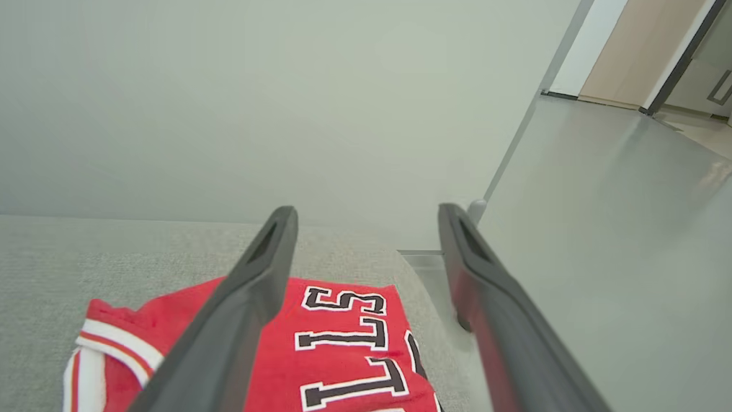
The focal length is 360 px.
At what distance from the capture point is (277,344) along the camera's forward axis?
9.52 inches

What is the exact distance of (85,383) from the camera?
0.712 feet

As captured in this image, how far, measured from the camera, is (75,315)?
10.05 inches

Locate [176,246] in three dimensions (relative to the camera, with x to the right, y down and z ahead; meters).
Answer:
(-0.185, 0.039, 0.339)

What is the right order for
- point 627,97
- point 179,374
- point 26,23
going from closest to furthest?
point 179,374 < point 26,23 < point 627,97

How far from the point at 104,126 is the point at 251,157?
234 millimetres

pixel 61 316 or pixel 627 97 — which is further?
pixel 627 97

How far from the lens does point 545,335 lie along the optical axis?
6.8 centimetres

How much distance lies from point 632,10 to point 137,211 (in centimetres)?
345.7

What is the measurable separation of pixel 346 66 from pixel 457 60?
201 mm

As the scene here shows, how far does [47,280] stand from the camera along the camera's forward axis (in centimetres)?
27.2

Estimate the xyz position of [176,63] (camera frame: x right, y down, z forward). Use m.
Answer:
(-0.286, -0.214, 0.511)

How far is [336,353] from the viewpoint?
0.253m

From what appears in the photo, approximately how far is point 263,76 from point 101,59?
0.230 meters

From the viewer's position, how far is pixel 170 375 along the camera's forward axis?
0.060 metres

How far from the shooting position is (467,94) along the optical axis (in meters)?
0.670

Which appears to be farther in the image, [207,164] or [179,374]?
[207,164]

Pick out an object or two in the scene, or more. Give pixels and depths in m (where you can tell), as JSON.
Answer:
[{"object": "floor", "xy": [614, 233]}, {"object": "garment", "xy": [340, 377], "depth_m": 0.242}]
